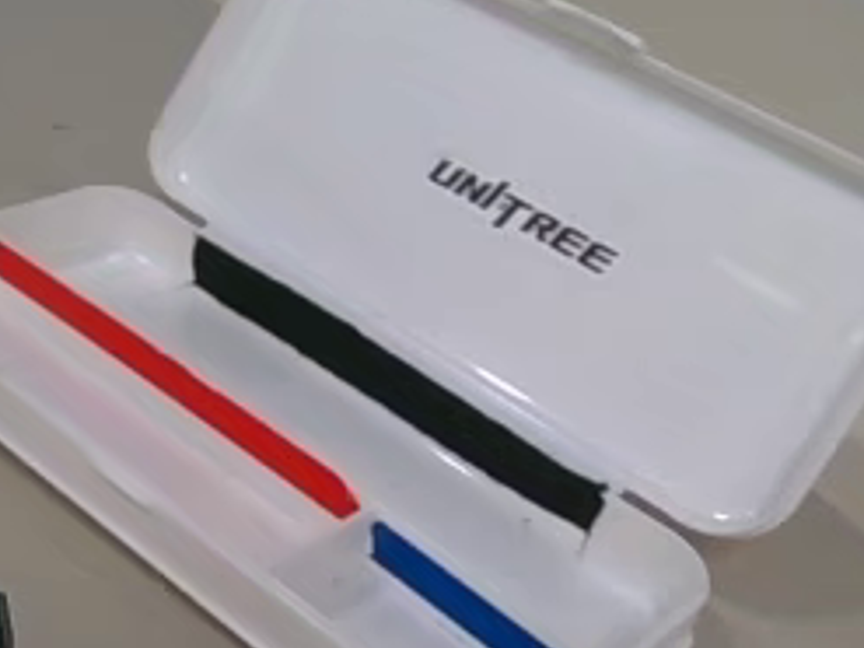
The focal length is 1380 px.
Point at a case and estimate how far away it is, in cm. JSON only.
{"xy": [603, 267], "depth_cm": 32.0}
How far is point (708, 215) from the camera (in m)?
0.31
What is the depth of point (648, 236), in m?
0.32
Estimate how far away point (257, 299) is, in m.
0.35
